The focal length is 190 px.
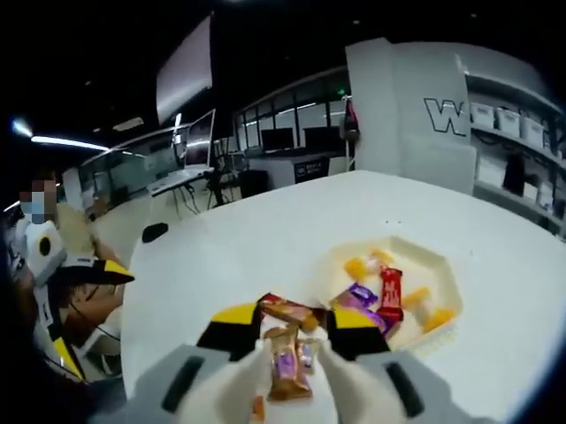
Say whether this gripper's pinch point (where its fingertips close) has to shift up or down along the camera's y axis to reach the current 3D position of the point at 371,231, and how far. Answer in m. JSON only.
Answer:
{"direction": "up", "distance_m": 0.033}

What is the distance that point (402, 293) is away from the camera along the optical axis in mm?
211

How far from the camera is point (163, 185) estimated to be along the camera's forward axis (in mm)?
561

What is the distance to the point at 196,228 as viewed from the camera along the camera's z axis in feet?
1.575

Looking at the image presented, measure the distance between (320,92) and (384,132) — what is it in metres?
1.790

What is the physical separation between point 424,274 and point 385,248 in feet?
0.283

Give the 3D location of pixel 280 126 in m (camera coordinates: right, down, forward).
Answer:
(-0.254, -2.306, 4.061)

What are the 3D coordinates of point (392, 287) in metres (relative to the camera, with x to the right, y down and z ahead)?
(0.132, 0.086, 0.206)

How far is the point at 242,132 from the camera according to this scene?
4.919 metres

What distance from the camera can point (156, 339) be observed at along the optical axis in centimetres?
16.3

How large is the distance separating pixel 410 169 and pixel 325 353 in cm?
256.8

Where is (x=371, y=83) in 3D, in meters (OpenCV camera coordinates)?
(1.069, -1.845, 1.780)

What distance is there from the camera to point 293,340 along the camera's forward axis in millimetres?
157

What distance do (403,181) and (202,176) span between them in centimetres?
91.8

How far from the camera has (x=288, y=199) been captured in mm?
640

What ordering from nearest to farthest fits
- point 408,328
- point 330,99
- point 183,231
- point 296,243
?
point 408,328 < point 296,243 < point 183,231 < point 330,99

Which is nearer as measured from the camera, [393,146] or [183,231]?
[183,231]

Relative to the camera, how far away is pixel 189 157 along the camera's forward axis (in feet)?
2.525

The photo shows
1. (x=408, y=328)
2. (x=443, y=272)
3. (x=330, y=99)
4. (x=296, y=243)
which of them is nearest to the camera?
(x=408, y=328)

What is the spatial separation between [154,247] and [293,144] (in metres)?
2.669

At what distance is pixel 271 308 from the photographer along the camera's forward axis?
0.210 m

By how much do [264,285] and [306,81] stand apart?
4.047 meters

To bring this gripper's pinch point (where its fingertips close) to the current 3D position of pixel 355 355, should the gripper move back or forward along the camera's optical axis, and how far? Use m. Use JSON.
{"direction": "back", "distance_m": 0.066}

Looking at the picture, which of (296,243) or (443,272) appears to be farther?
(296,243)

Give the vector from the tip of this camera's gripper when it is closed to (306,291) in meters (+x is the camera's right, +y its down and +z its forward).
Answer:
(0.010, 0.045, 0.125)

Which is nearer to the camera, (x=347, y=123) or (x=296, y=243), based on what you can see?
(x=296, y=243)

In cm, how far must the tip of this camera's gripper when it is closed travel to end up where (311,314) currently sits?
9.1
